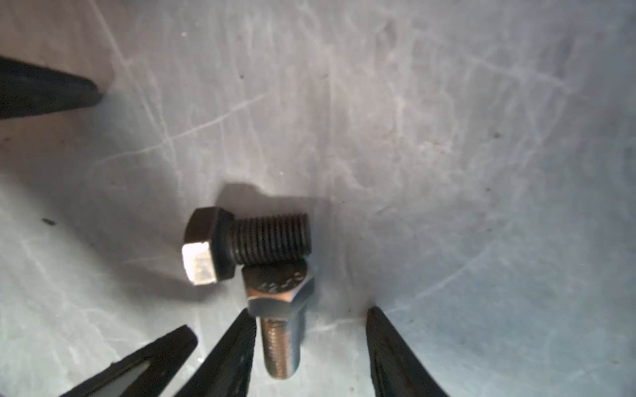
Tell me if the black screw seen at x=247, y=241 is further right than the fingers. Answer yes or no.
no
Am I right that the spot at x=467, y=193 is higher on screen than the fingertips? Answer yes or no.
yes
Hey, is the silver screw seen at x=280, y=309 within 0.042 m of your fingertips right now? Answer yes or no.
yes
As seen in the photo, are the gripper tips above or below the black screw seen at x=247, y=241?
below
